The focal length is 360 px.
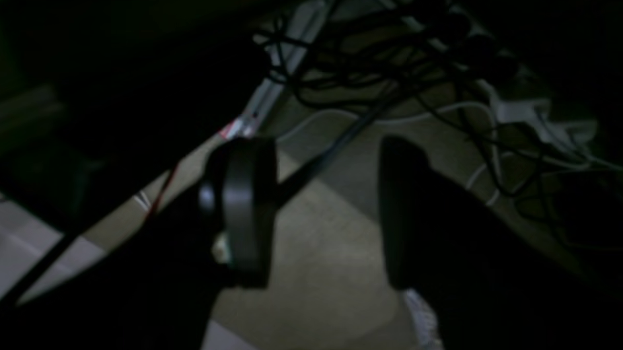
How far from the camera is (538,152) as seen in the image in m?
0.550

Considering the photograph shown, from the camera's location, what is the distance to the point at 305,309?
34.42 inches

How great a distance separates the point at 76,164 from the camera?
4.43 inches

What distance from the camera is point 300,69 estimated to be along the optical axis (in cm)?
59.4

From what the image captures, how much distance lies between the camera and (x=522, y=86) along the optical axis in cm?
45.3

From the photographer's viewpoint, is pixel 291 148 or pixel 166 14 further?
pixel 291 148

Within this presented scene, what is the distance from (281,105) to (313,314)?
1.722ft

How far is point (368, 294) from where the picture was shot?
0.805 metres

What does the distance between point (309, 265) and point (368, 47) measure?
0.472 meters

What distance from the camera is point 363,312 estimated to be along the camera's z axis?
2.748 ft

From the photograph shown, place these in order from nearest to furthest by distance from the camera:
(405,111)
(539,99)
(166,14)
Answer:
(166,14) → (539,99) → (405,111)

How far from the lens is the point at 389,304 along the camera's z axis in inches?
31.82

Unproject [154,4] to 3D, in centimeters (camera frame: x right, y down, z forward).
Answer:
(-5.3, -5.8, 12.7)

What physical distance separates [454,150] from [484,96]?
0.110 metres

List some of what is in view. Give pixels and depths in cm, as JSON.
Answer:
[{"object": "power strip", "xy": [481, 32], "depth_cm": 46.4}]

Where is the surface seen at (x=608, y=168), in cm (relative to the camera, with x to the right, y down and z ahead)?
(41.5, -1.0, 49.0)

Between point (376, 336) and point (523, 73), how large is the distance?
26.55 inches

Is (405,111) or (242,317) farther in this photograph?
(242,317)
